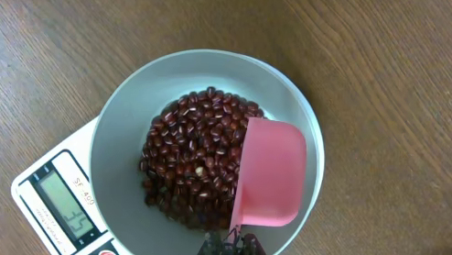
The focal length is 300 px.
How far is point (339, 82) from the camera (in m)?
0.240
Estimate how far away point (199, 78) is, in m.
0.183
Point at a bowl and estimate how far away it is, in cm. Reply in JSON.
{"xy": [116, 153], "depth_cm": 16.9}
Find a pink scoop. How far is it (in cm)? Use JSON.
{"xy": [269, 178], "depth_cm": 11.3}
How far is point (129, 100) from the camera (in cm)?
16.3
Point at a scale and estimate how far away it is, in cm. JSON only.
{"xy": [62, 227], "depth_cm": 22.2}
